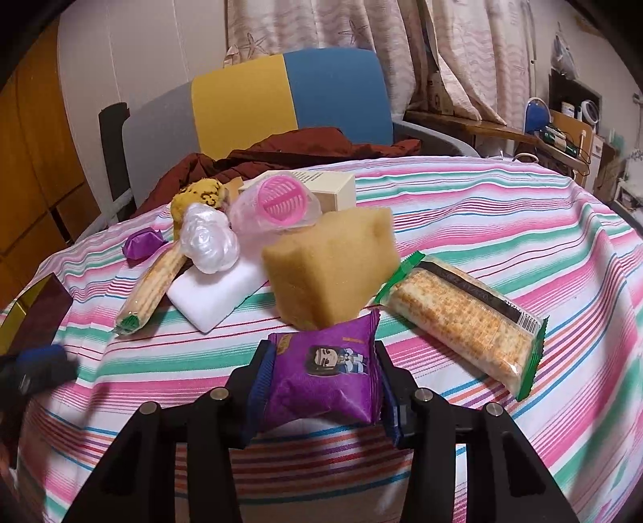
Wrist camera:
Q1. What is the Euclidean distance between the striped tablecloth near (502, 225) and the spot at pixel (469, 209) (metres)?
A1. ~0.043 m

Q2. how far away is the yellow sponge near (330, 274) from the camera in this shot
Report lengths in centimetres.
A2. ~12.1 cm

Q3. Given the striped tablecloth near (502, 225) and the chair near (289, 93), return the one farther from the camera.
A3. the chair

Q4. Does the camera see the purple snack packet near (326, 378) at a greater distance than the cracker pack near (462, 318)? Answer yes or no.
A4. no

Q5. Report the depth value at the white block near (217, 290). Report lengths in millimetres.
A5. ~155 mm

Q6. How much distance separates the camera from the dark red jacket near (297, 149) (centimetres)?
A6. ~46.6 cm

